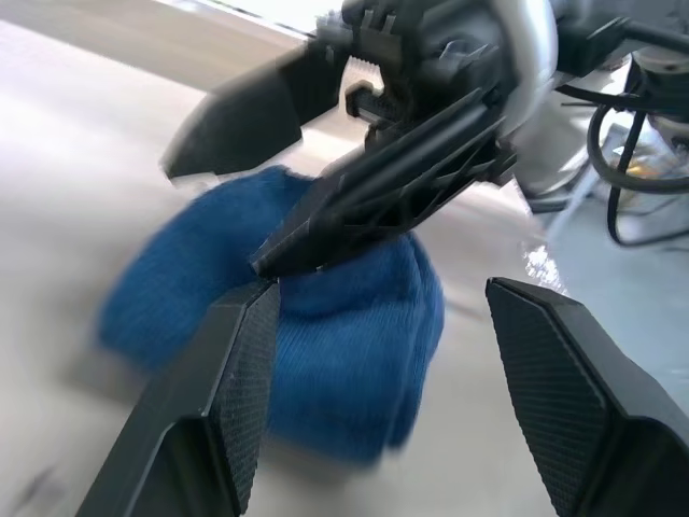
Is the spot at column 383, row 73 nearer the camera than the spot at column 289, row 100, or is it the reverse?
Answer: the spot at column 383, row 73
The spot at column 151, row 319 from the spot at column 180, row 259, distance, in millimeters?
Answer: roughly 18 millimeters
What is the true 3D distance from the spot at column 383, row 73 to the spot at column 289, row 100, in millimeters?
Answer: roughly 39 millimeters
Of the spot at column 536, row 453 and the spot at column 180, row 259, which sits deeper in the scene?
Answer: the spot at column 180, row 259
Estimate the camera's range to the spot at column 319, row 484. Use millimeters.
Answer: roughly 108 millimeters
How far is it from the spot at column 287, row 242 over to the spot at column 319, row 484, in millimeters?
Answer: roughly 63 millimeters
